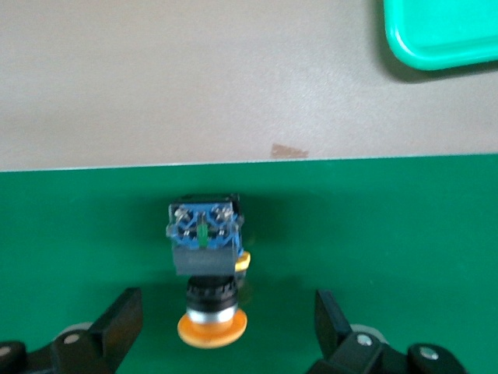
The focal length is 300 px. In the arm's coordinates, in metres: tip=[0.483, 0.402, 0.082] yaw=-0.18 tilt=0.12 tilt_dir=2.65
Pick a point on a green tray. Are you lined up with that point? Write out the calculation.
Green tray: pixel (433, 34)
Spot straight below the gripper: (231, 298)
Gap right in the image ≈ 0.138 m
Gap up in the image ≈ 0.165 m
Image right, in the arm's axes = (cos(yaw), sin(yaw)) = (cos(-0.18), sin(-0.18)) = (0.984, -0.179)
Image up, in the arm's axes = (-sin(yaw), cos(yaw)) = (0.179, 0.984)
Move = gap right * image right + gap up * image up = 0.138 * (0.984, -0.179) + 0.165 * (0.179, 0.984) = (0.165, 0.138) m
Target = tip + move = (0.483, 0.402) + (0.165, 0.138) = (0.648, 0.540) m
Distance to move = sqrt(0.165^2 + 0.138^2) = 0.215 m
Lined up (within 0.02 m)? 0.215 >= 0.02, so no
